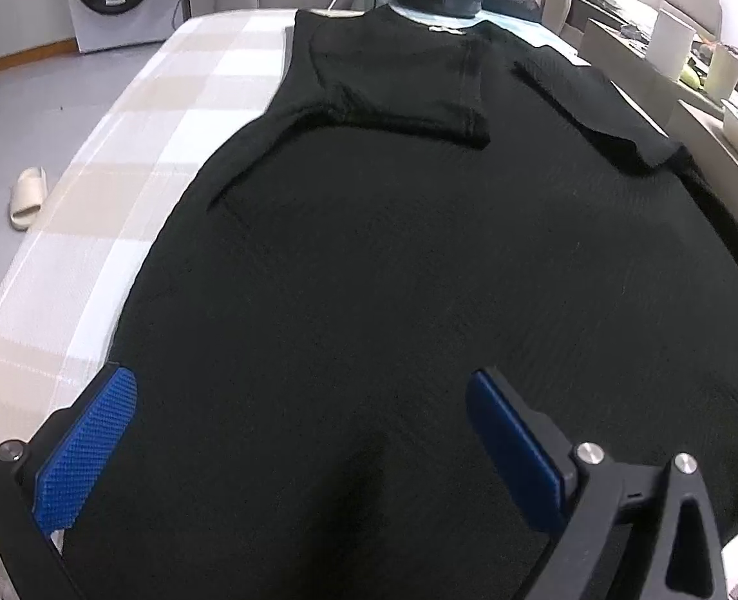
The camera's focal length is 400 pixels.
Operator: What's the range from the camera to the spot at pixel [345, 151]?
Robot: 0.289 metres.
Operator: In terms of distance from the camera, does the spot at pixel [440, 248] exceed the checked table seen at [158, 105]?
Robot: No.
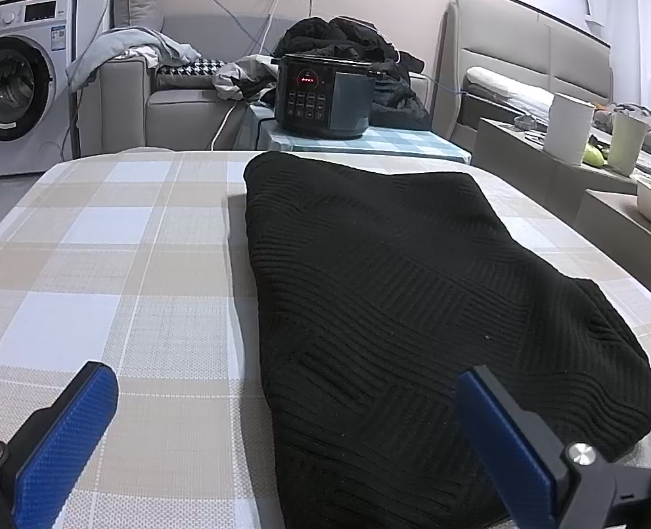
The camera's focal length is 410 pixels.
Operator: What's the range from the camera to the spot at pixel [161, 505]?
Robot: 0.157 metres.
Operator: In terms of distance from the camera, does the checked table seen at [87, 256] exceed the dark electric cooker seen at [324, 98]?
Robot: No.
